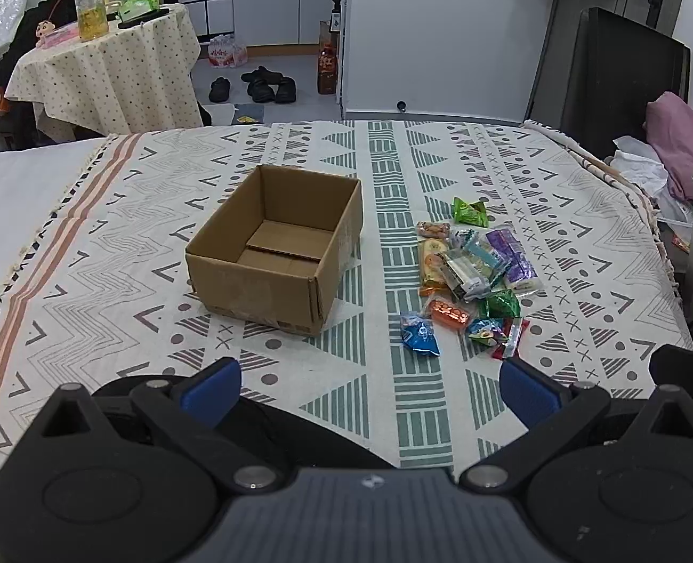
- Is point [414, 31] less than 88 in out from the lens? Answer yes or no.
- yes
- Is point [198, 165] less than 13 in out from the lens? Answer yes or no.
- no
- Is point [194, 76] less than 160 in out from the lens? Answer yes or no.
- yes
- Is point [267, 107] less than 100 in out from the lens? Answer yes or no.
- yes
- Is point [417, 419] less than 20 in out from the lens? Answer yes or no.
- yes
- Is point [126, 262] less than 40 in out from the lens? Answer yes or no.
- yes
